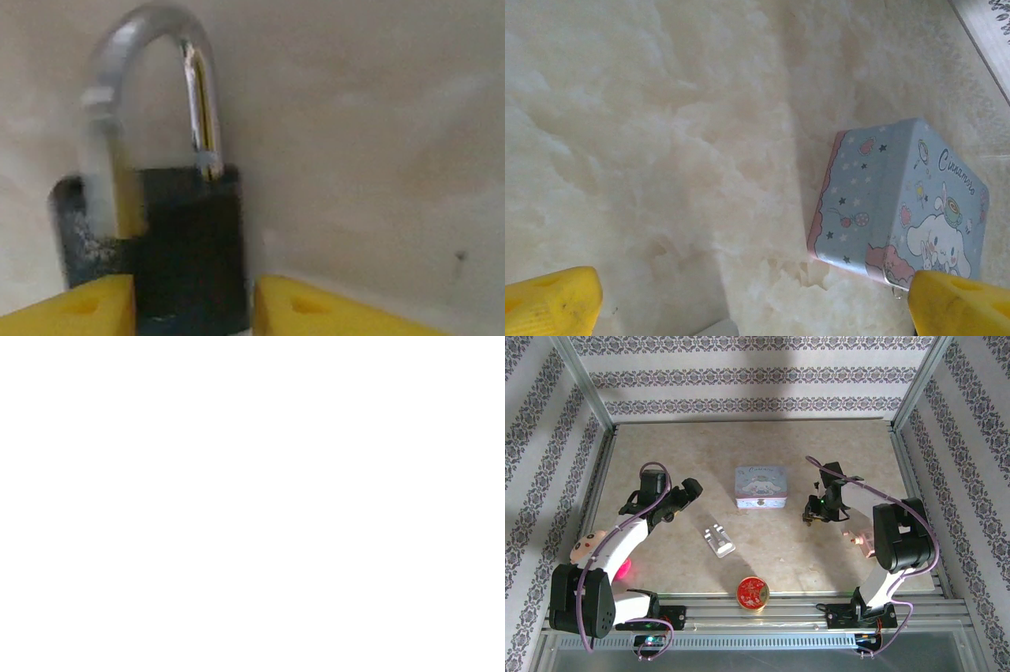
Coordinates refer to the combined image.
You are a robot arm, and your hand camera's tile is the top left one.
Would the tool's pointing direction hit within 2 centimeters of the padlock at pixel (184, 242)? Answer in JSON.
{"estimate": true}
